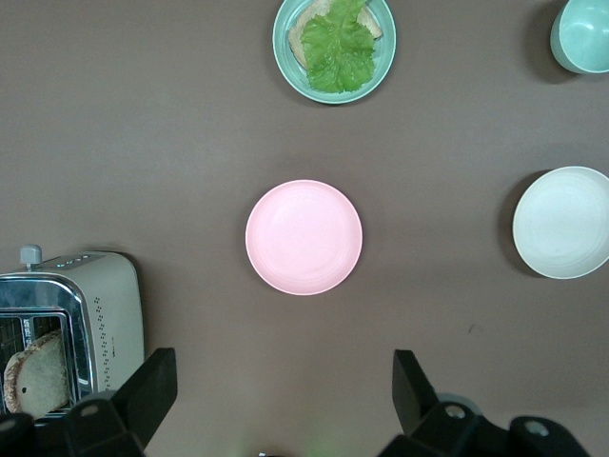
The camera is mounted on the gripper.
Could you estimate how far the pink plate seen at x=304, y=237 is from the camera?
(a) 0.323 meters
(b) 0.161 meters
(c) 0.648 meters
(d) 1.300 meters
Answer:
(c)
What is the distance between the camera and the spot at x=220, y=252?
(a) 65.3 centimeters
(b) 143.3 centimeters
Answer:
(a)
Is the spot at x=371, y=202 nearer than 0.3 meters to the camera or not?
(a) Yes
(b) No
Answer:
(b)
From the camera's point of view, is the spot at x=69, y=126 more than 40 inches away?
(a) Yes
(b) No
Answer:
(b)
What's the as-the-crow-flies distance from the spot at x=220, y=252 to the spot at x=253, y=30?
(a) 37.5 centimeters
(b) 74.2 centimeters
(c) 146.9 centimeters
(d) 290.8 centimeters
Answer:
(a)
